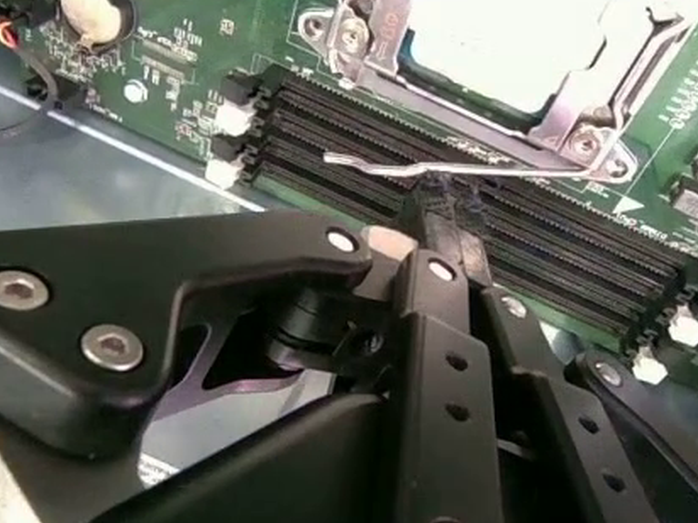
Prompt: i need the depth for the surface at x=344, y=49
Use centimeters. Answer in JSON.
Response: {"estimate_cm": 18.7}

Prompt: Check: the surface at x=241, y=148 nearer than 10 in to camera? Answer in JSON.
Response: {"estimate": true}

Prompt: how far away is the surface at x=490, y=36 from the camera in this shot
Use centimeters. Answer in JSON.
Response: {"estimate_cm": 16.8}

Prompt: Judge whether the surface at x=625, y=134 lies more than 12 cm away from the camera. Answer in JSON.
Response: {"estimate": true}

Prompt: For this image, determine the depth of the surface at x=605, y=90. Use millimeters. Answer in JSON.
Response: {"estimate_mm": 168}

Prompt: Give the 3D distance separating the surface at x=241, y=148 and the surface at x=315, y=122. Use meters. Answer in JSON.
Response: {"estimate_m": 0.024}

